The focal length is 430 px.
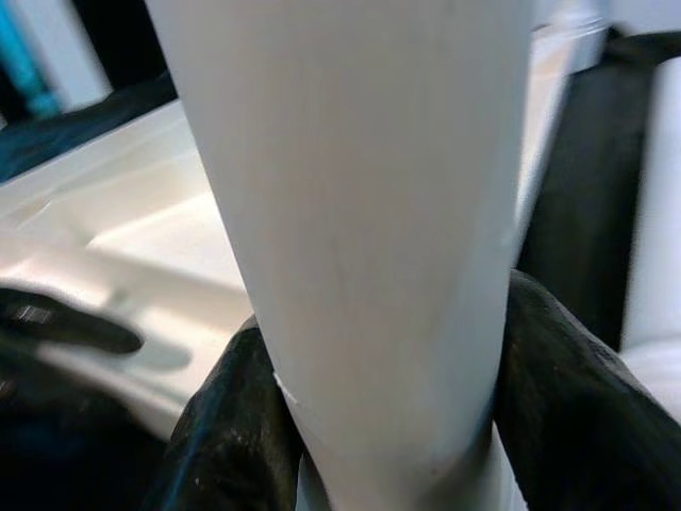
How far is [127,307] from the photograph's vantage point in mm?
198

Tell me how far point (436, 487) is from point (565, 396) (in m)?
0.025

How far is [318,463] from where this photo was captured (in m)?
0.067

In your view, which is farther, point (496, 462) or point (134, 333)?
point (134, 333)

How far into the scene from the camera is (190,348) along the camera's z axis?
17.7cm

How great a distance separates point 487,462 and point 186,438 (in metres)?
0.048

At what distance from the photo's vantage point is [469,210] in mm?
52

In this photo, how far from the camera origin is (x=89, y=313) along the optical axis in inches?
6.34

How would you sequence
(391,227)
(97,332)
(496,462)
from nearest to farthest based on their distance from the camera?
(391,227), (496,462), (97,332)

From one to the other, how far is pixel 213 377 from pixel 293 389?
0.012 meters

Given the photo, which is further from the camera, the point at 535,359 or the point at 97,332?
the point at 97,332

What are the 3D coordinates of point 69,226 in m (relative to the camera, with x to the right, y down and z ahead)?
(-0.183, -0.016, 0.288)

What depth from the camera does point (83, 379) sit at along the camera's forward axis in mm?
153

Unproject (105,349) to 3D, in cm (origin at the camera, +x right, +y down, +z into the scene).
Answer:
(-8.5, 3.6, 15.5)

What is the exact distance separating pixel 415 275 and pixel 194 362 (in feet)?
0.469

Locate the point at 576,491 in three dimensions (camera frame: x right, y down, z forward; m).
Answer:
(0.031, 0.032, 0.057)

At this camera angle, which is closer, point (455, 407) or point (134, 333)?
point (455, 407)

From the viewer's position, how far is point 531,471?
62 mm

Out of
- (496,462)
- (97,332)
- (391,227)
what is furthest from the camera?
(97,332)

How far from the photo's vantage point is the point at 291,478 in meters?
0.063

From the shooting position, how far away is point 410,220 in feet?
0.166

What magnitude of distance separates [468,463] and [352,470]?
0.061ft
